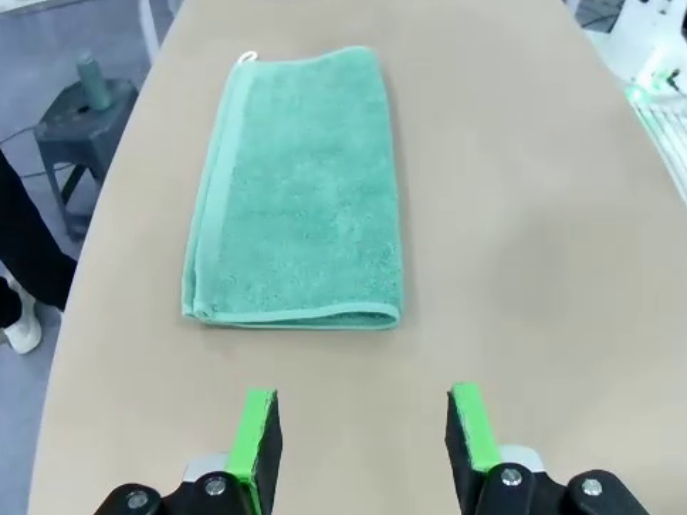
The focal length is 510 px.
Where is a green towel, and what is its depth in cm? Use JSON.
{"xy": [294, 241], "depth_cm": 41.4}
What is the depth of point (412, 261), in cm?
42.0
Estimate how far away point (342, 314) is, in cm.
38.2
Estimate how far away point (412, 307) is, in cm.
39.6
